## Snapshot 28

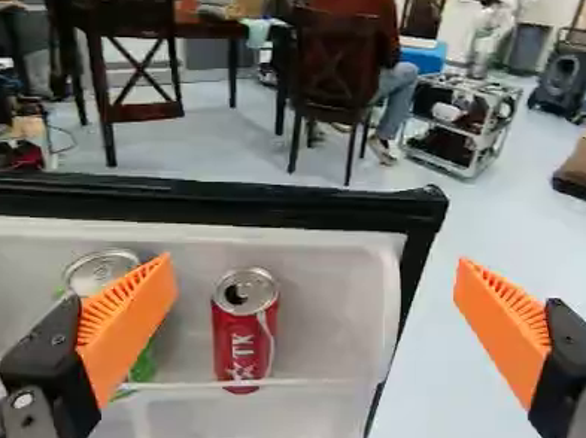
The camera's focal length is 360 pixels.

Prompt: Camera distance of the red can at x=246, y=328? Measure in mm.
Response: Its depth is about 276 mm.

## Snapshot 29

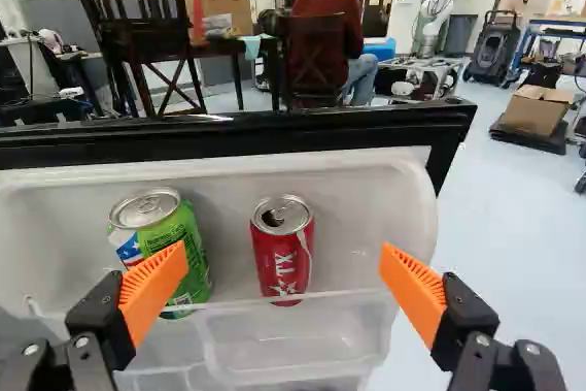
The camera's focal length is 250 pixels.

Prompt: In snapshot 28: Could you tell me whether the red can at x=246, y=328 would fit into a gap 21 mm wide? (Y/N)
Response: N

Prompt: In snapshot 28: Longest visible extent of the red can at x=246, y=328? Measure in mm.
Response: Roughly 93 mm at its longest.

